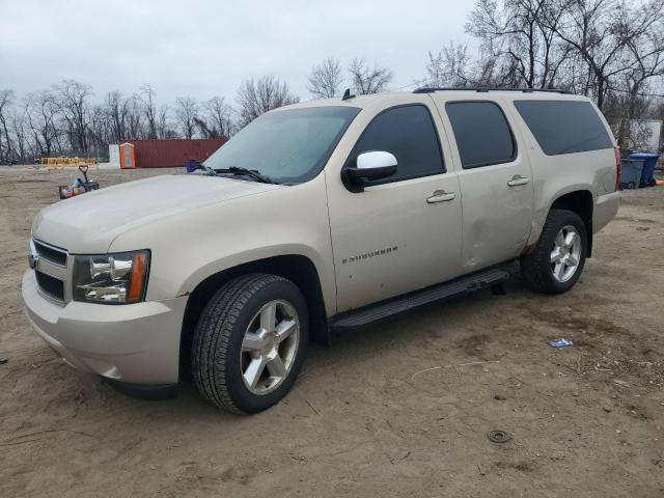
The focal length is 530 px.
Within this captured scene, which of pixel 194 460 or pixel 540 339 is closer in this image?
pixel 194 460

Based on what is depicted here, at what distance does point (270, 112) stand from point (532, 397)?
300cm

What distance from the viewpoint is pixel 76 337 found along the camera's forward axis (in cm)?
265

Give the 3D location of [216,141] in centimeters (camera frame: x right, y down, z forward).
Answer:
(-1136, -1055, 5200)

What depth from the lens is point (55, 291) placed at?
291 cm

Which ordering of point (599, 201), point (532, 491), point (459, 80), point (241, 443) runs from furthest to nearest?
point (459, 80) > point (599, 201) > point (241, 443) > point (532, 491)

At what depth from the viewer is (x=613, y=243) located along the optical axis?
7.89 meters

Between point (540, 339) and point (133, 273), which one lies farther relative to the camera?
point (540, 339)

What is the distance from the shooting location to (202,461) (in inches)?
108

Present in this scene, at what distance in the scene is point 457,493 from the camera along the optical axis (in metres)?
2.45

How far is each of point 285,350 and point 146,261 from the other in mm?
1081

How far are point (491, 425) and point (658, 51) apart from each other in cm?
2736

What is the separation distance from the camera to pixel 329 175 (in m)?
3.33

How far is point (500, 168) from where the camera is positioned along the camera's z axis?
434cm

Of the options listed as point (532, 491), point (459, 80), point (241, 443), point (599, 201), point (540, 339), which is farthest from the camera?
point (459, 80)

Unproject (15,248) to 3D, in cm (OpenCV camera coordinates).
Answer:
(-500, -1, 835)

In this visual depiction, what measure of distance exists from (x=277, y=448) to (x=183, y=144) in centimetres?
5034

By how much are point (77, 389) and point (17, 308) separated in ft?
7.29

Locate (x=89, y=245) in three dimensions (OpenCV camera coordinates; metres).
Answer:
(-1.22, -0.02, 2.67)

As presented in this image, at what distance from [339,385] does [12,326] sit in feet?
10.3

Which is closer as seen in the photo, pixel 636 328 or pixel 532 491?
pixel 532 491

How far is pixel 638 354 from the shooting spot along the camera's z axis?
3861 millimetres

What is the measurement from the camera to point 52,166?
50.5 m
